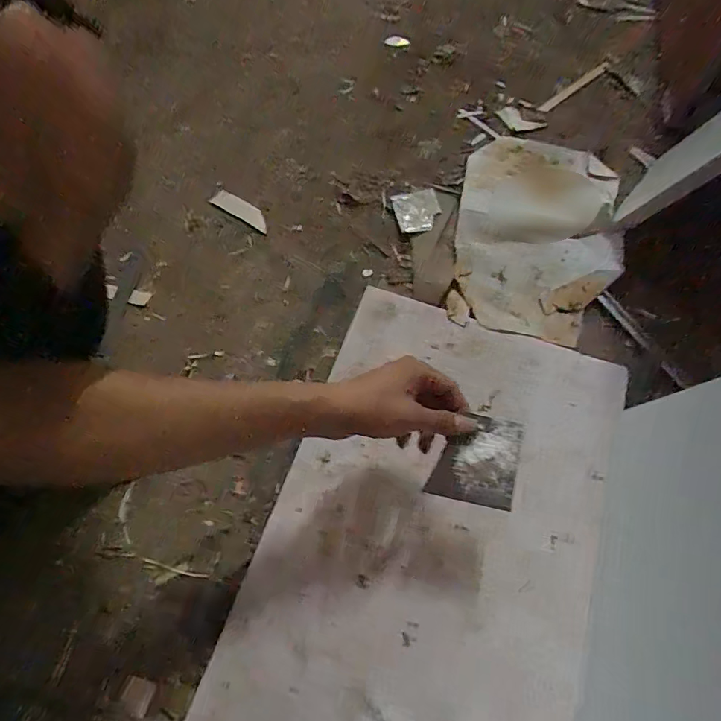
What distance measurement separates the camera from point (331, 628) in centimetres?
42.4

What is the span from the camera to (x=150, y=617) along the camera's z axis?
436 millimetres

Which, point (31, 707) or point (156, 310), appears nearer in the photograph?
point (31, 707)

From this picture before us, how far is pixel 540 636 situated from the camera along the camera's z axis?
438mm

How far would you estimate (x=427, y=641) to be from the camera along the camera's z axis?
0.41 metres

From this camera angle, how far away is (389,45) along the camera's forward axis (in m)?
0.78

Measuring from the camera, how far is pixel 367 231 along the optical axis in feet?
1.99

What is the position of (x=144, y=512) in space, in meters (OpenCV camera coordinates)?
(-0.220, 0.154, 0.469)

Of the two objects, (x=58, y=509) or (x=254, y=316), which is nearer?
(x=58, y=509)

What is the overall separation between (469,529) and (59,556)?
0.40 m

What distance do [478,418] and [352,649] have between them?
23.7cm

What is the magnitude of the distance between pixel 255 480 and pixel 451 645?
24.2cm

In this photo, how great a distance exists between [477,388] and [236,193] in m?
0.42

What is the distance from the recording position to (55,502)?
1.495 ft

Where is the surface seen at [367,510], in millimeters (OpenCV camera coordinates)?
(7, 150, 462)

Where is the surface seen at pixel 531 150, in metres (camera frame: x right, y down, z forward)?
(0.249, -0.306, 0.672)

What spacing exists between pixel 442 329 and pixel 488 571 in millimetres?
262

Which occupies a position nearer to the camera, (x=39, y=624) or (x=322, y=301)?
(x=39, y=624)

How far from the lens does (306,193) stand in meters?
0.64

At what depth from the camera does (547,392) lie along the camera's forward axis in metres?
0.51

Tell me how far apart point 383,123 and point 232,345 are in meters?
0.45
